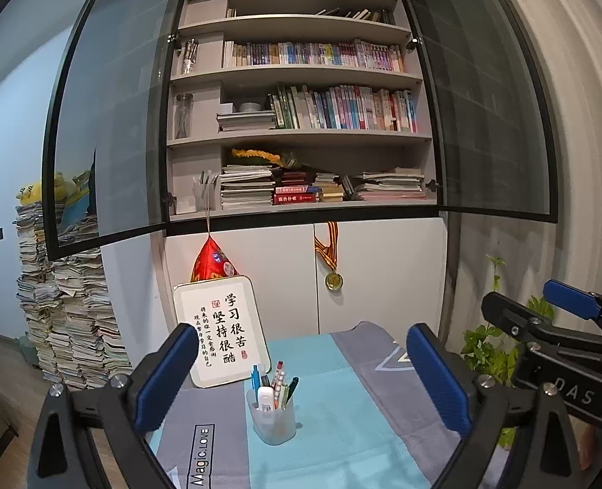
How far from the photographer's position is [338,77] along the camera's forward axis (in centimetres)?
89.8

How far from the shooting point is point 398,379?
0.493 m

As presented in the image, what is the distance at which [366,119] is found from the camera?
38.27 inches

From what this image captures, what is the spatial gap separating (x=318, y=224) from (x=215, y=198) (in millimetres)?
375

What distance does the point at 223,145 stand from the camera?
35.11 inches

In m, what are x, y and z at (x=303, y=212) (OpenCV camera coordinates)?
(0.009, -0.108, 0.877)

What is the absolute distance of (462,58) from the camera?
0.634 meters

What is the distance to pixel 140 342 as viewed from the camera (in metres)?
0.794

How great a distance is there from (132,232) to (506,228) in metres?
1.154

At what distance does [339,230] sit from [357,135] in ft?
1.200

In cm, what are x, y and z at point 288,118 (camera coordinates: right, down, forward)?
(-5.1, -50.3, 94.5)

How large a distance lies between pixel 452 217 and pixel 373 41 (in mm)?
897

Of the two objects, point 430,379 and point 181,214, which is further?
point 181,214

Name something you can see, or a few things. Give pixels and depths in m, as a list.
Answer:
- translucent pen cup [271,421]: 0.330 m
- bookshelf [305,116]: 0.952 m
- white framed calligraphy sign [220,332]: 0.547 m
- white cabinet [380,280]: 0.920 m

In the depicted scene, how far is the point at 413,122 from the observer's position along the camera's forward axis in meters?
0.985

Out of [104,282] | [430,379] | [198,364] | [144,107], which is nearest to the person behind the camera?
[430,379]

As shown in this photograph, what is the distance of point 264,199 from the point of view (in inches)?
35.13

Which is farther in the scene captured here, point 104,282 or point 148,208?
point 104,282
